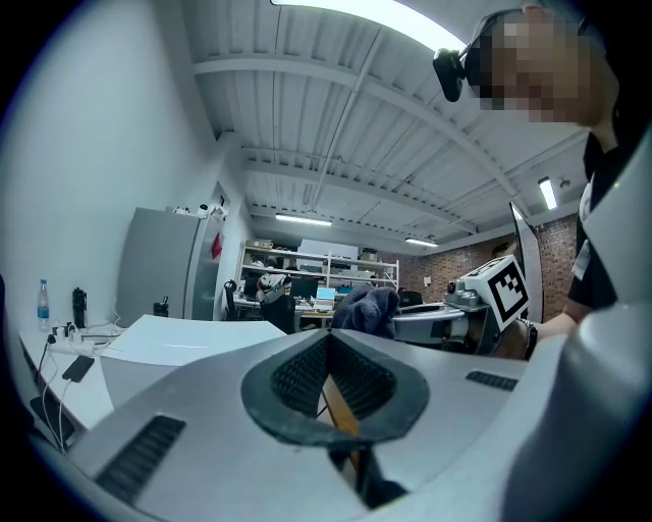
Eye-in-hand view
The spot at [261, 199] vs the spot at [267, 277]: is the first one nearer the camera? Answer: No.
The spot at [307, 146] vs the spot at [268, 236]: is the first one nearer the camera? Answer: Yes.
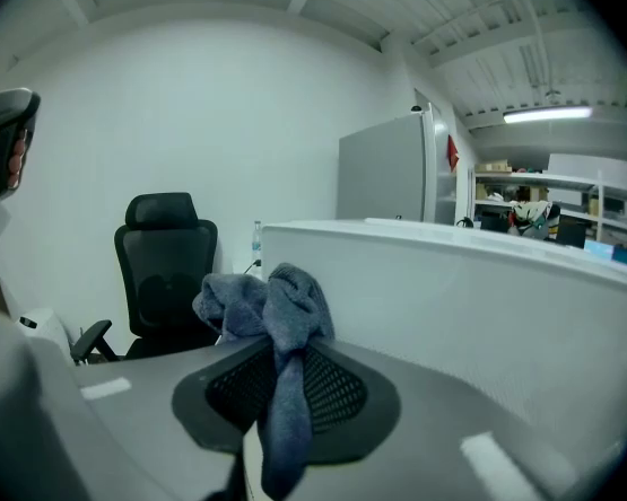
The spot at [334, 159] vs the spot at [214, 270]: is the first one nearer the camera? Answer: No.
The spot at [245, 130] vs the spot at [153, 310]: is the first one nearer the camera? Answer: No.
